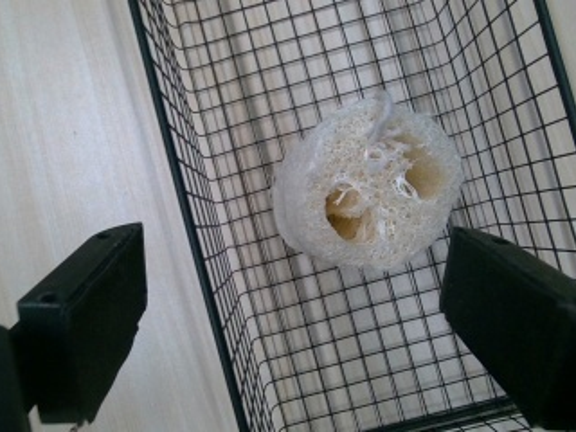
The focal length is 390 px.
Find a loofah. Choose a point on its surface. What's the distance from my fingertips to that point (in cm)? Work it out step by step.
Where the fingertips would meet: pixel (285, 238), depth ≈ 11.2 cm
Loofah: pixel (368, 193), depth ≈ 14.0 cm
Ahead = object depth - fingertip depth = 14.0 - 11.2 = 2.8 cm
Right of the fingertips ≈ 3.2 cm
Down from the fingertips ≈ -1.4 cm
Straight-line distance = √(ahead² + right² + down²) = √(2.8² + 3.2² + (-1.4)²) = 4.5 cm
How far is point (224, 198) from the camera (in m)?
0.22
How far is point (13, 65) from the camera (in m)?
0.23
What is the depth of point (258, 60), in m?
0.22
